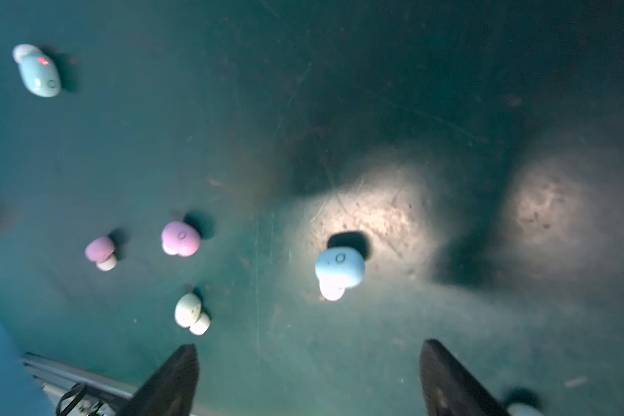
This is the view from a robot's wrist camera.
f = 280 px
the pale blue earbud at pixel <340, 268> left/right of gripper: Right.
gripper lateral delta to the whitish-mint earbud at pixel <190, 312>: 7 cm left.
in-hand camera vertical offset from the tool axis to the pale blue earbud at pixel <340, 268>: 1 cm up.
